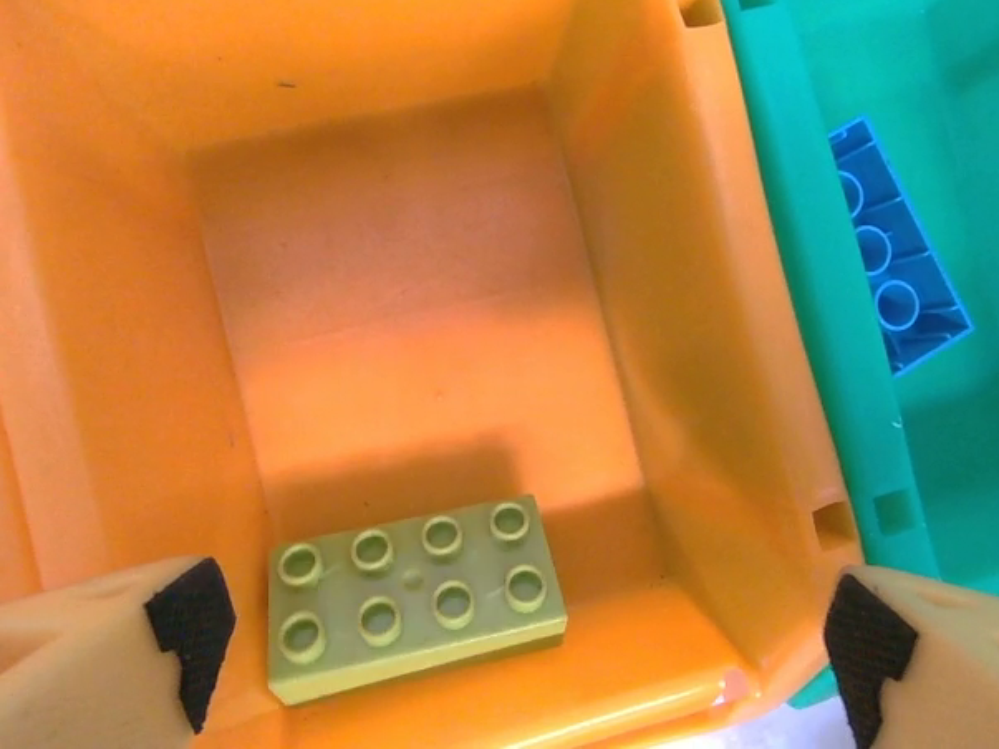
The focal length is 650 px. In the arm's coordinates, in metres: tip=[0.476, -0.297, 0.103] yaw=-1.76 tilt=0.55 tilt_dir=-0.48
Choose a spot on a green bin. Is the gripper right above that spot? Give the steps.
Green bin: pixel (796, 284)
Where the gripper would land: (478, 518)
Offset right in the image ≈ 0.046 m
Offset up in the image ≈ 0.047 m
Image right, in the arm's axes = (cos(yaw), sin(yaw)) = (cos(-1.76), sin(-1.76)) = (-0.188, -0.982)
Image up, in the arm's axes = (-sin(yaw), cos(yaw)) = (0.982, -0.188)
Move = offset right × image right + offset up × image up = 0.046 × (-0.188, -0.982) + 0.047 × (0.982, -0.188) = (0.038, -0.054) m
Goal = tip + move = (0.476, -0.297) + (0.038, -0.054) = (0.514, -0.351) m
Length of the move = √(0.038² + (-0.054)²) = 0.066 m
Lined up (within 0.02 m)? 0.066 ≥ 0.02, so no
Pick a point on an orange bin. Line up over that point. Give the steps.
Orange bin: pixel (632, 284)
Where the gripper would land: (478, 518)
Offset right in the image ≈ 0.035 m
Offset up in the image ≈ 0.057 m
Image right, in the arm's axes = (cos(yaw), sin(yaw)) = (cos(-1.76), sin(-1.76)) = (-0.188, -0.982)
Image up, in the arm's axes = (-sin(yaw), cos(yaw)) = (0.982, -0.188)
Move = offset right × image right + offset up × image up = 0.035 × (-0.188, -0.982) + 0.057 × (0.982, -0.188) = (0.049, -0.045) m
Goal = tip + move = (0.476, -0.297) + (0.049, -0.045) = (0.525, -0.342) m
Length of the move = √(0.049² + (-0.045)²) = 0.067 m
Already lined up (within 0.02 m)? 0.067 ≥ 0.02, so no
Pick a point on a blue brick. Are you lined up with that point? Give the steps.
Blue brick: pixel (893, 252)
Where the gripper would land: (478, 518)
Offset right in the image ≈ 0.108 m
Offset up in the image ≈ 0.069 m
Image right, in the arm's axes = (cos(yaw), sin(yaw)) = (cos(-1.76), sin(-1.76)) = (-0.188, -0.982)
Image up, in the arm's axes = (-sin(yaw), cos(yaw)) = (0.982, -0.188)
Move = offset right × image right + offset up × image up = 0.108 × (-0.188, -0.982) + 0.069 × (0.982, -0.188) = (0.047, -0.119) m
Goal = tip + move = (0.476, -0.297) + (0.047, -0.119) = (0.523, -0.416) m
Length of the move = √(0.047² + (-0.119)²) = 0.128 m
Lined up (within 0.02 m)? 0.128 ≥ 0.02, so no
